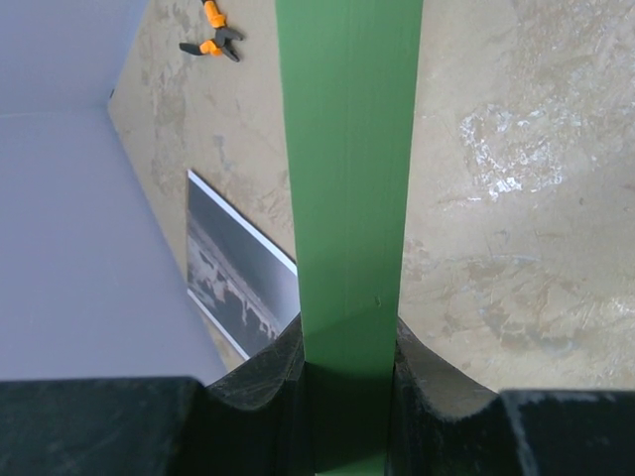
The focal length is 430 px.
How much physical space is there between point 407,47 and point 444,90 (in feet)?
1.061

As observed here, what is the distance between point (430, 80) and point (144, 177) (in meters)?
0.702

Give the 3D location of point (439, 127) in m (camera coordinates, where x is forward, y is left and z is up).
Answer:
(0.378, -0.109, 0.099)

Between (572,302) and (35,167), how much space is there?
36.15 inches

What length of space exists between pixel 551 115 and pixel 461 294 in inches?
7.32

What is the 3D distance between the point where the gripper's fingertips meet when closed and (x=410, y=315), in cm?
34.6

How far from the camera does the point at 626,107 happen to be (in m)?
0.268

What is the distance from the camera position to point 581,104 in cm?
28.7

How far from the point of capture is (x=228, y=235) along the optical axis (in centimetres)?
71.6

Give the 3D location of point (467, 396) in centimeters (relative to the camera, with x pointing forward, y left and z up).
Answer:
(7.1, -2.6, -2.7)

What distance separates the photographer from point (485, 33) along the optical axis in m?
0.322

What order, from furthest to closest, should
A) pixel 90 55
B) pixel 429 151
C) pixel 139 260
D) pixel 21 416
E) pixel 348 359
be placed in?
pixel 139 260
pixel 90 55
pixel 429 151
pixel 348 359
pixel 21 416

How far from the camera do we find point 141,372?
84.4 cm

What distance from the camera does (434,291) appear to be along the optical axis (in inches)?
17.32

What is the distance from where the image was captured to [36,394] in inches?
1.42

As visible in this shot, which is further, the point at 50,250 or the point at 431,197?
the point at 50,250

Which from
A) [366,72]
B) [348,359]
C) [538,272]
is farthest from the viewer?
[538,272]

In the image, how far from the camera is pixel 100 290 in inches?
33.43

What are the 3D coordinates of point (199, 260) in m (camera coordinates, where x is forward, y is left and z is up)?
(0.825, 0.217, -0.042)

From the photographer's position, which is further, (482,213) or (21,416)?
(482,213)

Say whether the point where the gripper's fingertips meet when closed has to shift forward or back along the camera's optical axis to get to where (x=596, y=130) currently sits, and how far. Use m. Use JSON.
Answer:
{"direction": "forward", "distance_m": 0.137}

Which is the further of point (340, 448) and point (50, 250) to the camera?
point (50, 250)

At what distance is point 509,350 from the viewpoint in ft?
1.292

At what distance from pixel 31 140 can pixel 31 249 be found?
0.214m

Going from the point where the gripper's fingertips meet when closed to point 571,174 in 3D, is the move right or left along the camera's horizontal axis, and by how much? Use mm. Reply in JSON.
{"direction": "right", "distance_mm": 179}

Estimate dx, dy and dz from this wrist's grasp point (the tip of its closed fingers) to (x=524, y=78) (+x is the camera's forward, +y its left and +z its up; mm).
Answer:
(164, -144, 148)

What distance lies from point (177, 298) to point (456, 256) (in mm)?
677
